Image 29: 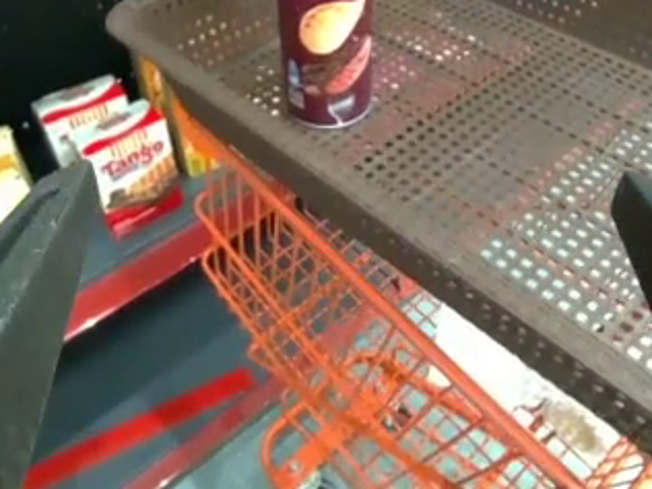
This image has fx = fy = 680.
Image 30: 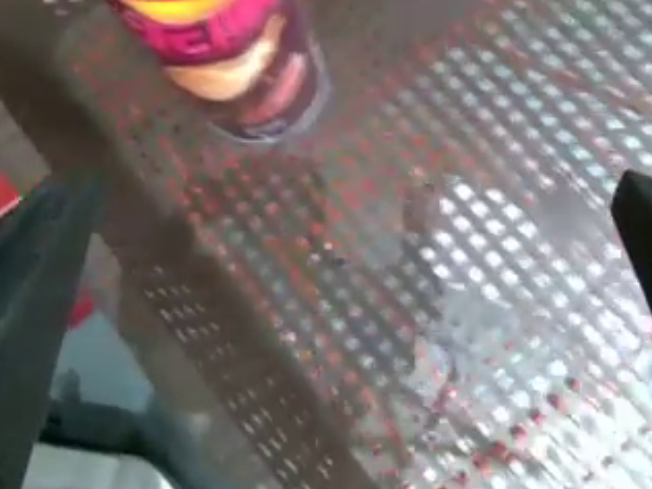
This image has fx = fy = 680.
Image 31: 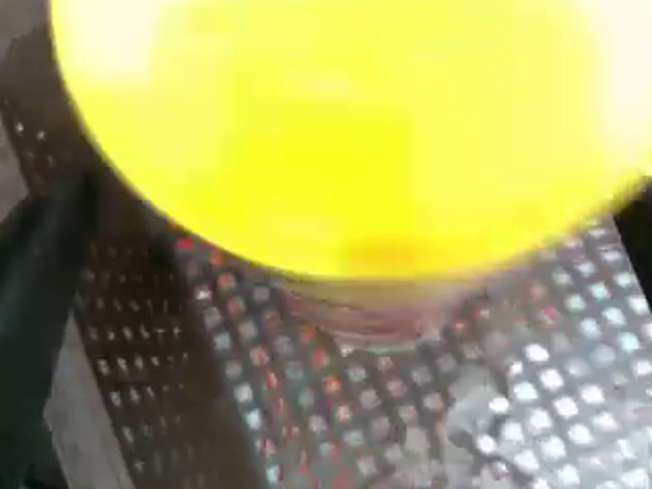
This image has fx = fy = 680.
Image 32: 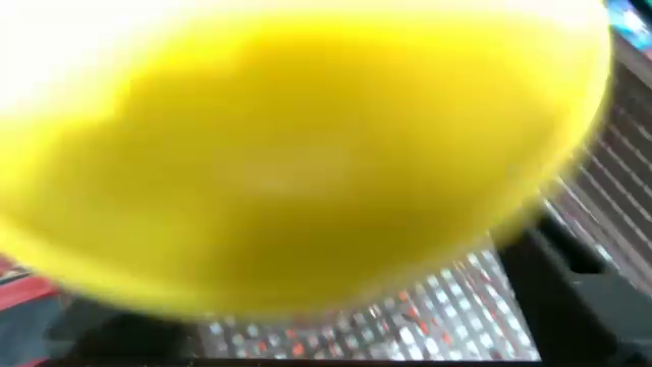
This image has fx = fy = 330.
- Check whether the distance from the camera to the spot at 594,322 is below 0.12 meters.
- Yes
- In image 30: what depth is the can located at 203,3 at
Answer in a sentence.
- The distance from the camera to the can located at 203,3 is 0.199 meters.
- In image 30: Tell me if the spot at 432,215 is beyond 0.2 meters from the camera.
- Yes
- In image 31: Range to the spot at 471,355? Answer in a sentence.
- The camera's distance to the spot at 471,355 comes out to 0.318 meters.
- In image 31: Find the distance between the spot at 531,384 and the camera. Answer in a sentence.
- The z-distance from the camera to the spot at 531,384 is 0.316 meters.
